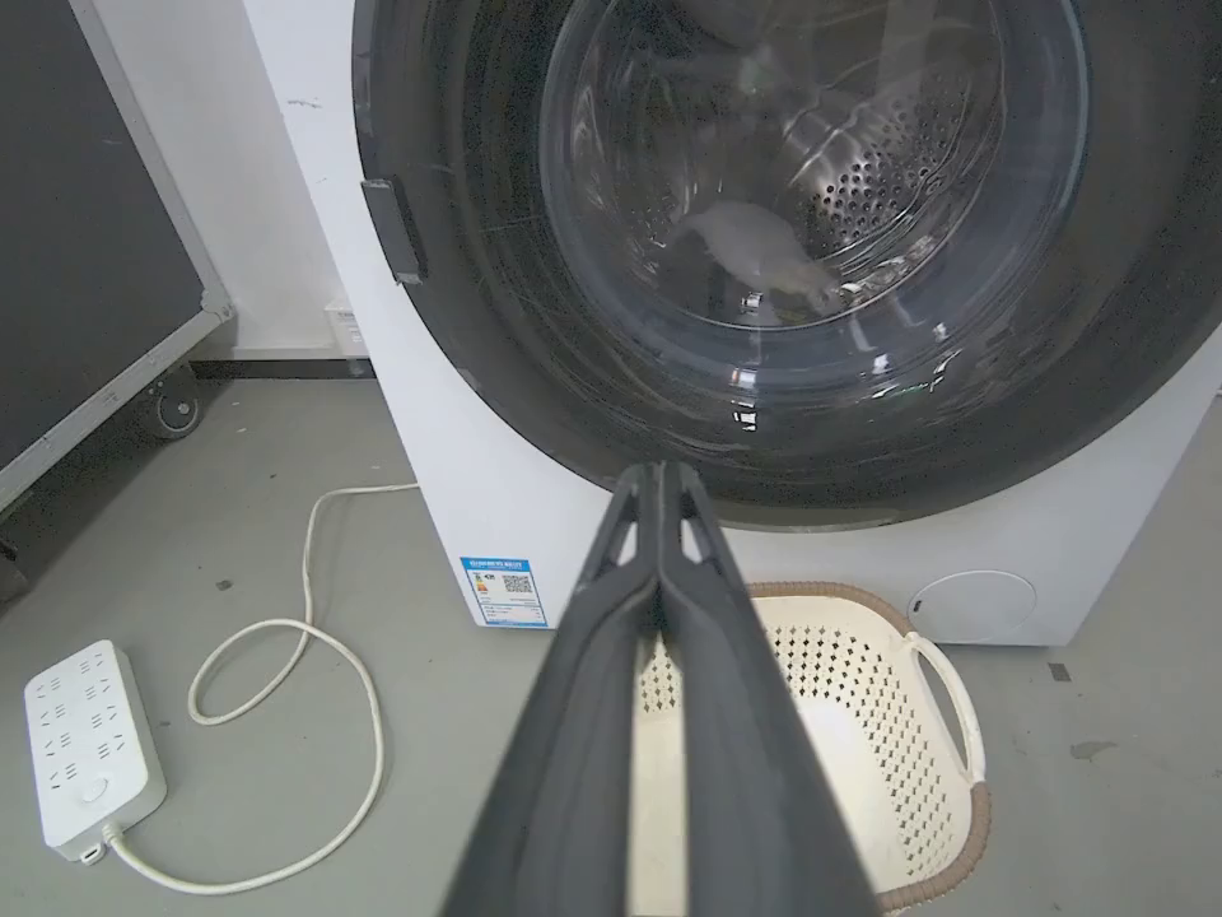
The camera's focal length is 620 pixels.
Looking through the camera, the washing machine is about 43.0 cm away.
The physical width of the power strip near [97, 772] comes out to 11.8 cm.
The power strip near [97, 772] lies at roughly 57.8 cm from the camera.
